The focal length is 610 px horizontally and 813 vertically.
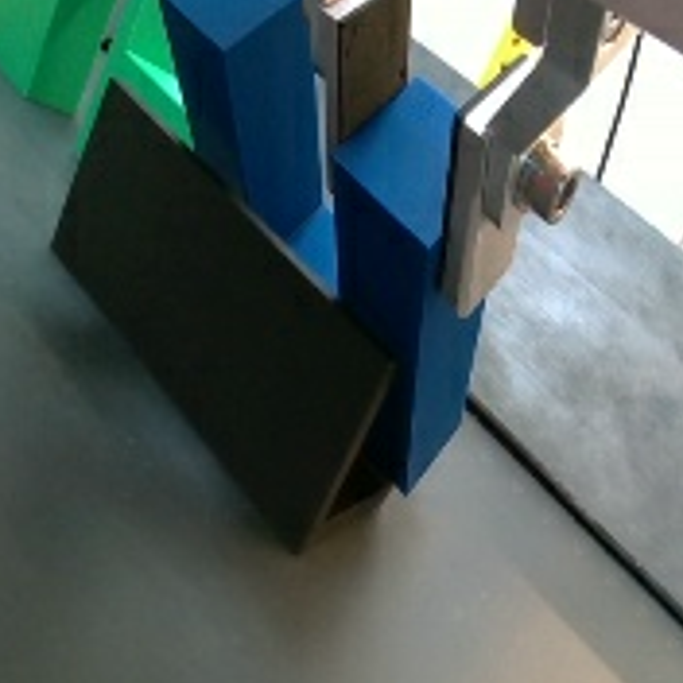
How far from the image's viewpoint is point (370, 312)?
0.515 ft

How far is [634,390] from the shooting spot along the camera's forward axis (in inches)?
15.12

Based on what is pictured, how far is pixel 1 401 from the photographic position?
0.466 feet

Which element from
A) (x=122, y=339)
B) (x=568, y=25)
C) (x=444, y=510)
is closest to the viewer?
(x=568, y=25)

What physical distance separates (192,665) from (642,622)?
0.826 feet

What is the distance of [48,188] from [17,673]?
18.0 cm

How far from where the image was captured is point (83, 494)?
13.6cm

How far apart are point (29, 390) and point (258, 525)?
0.062 metres

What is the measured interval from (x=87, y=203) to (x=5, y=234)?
0.084 feet

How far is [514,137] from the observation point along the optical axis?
0.340ft

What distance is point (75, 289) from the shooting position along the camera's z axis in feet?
0.653

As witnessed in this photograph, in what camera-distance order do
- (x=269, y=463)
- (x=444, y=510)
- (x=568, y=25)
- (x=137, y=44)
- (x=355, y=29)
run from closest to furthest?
(x=568, y=25) < (x=355, y=29) < (x=269, y=463) < (x=444, y=510) < (x=137, y=44)

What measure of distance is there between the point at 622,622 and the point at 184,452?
0.216 m

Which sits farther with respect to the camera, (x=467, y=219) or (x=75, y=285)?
(x=75, y=285)

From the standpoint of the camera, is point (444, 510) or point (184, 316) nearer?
point (184, 316)

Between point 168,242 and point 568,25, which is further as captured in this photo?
point 168,242

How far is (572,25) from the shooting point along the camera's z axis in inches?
3.72

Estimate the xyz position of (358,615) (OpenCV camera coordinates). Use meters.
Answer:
(0.005, 0.055, 0.162)

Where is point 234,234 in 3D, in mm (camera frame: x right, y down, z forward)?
(-30, -23, 175)

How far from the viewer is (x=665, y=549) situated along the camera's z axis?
13.33 inches

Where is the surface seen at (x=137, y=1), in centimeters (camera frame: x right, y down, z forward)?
(-9.0, -11.3, 27.3)

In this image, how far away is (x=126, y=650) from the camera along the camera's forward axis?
0.373ft

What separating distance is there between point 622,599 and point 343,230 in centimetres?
23.8
